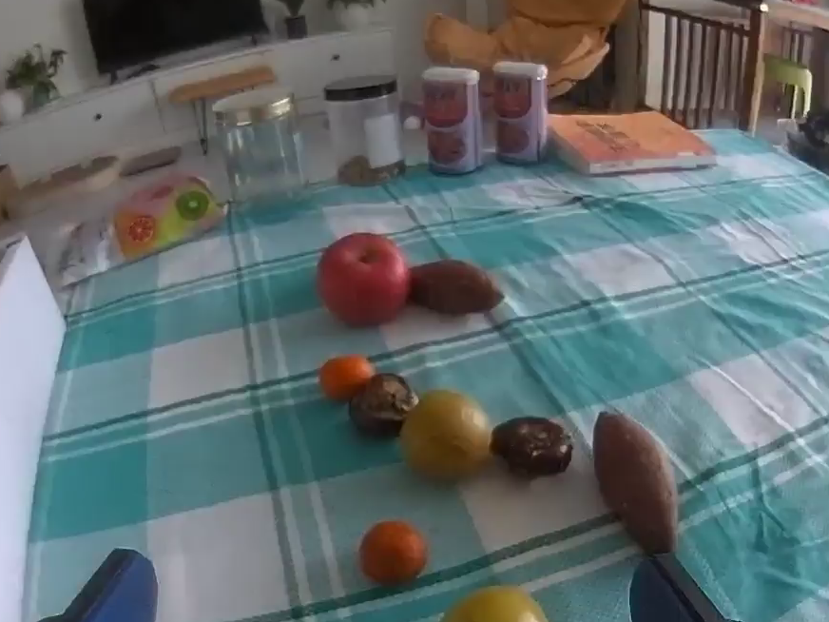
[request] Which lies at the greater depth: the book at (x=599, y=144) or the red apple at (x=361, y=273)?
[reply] book
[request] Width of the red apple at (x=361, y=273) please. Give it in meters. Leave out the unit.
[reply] 0.065
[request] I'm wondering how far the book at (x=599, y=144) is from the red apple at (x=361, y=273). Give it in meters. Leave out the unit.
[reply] 0.418
